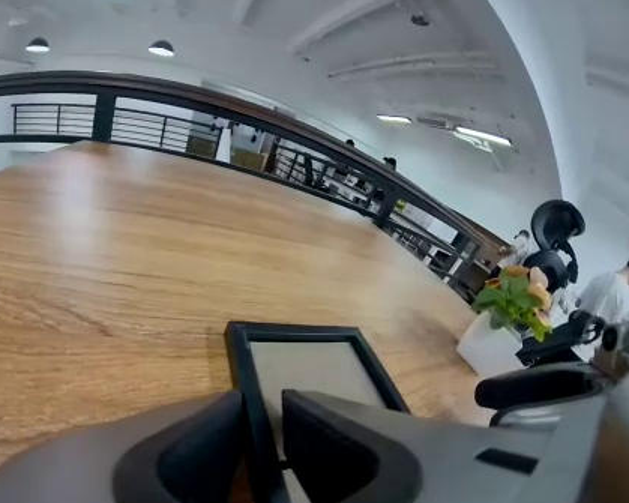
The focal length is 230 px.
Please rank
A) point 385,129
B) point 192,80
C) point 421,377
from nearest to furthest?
point 421,377
point 192,80
point 385,129

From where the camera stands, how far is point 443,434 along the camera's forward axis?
5.2 cm

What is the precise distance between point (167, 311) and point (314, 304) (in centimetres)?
13.2

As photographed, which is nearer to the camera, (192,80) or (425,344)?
(425,344)

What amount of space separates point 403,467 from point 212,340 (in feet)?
0.39

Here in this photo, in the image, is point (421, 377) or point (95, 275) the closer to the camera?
point (95, 275)

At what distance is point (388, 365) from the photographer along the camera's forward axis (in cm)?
18.4

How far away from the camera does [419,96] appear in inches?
172.33

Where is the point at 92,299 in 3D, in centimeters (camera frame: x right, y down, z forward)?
(-13.4, 2.6, 9.4)

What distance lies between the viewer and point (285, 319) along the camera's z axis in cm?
17.4

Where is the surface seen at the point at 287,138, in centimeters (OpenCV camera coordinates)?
(-8.5, -41.7, 80.8)

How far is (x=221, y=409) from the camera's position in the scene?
0.230ft

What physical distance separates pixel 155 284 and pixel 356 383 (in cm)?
15.7

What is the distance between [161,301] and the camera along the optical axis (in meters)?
0.12

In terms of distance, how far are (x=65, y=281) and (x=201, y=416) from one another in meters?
0.13

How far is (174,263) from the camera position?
16.5 centimetres

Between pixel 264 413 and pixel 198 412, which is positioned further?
pixel 264 413

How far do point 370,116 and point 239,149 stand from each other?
11.322ft

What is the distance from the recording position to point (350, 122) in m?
5.62

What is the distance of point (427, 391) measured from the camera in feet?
0.59

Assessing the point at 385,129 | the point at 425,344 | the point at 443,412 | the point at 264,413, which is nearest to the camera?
the point at 264,413

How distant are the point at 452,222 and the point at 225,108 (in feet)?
4.88

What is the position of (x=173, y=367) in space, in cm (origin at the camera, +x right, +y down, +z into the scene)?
(-7.2, 6.0, 9.2)
